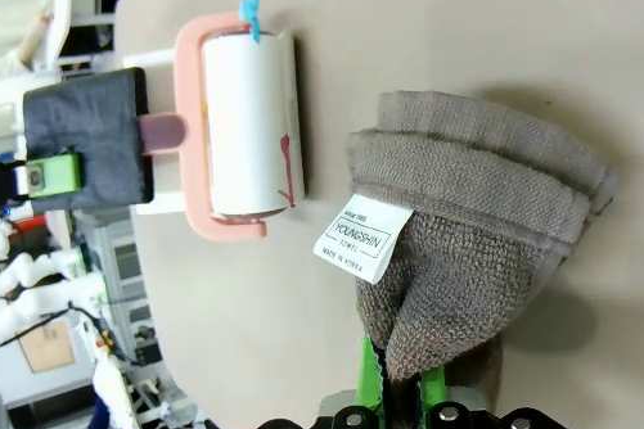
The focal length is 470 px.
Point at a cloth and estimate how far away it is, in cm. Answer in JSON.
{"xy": [504, 192], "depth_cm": 11.9}
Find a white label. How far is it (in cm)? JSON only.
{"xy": [359, 240], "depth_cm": 13.0}
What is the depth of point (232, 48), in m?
0.242
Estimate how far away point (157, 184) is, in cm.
27.6
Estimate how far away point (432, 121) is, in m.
0.131
